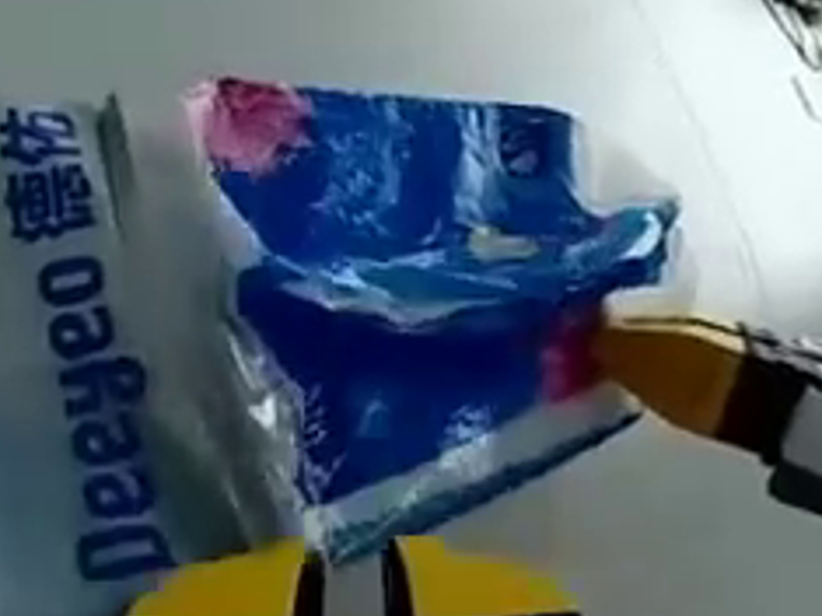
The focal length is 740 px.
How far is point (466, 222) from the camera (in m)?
0.185
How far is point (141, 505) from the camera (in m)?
0.113
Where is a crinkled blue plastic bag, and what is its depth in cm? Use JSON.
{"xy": [428, 246], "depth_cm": 17.5}
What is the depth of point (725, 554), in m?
0.245
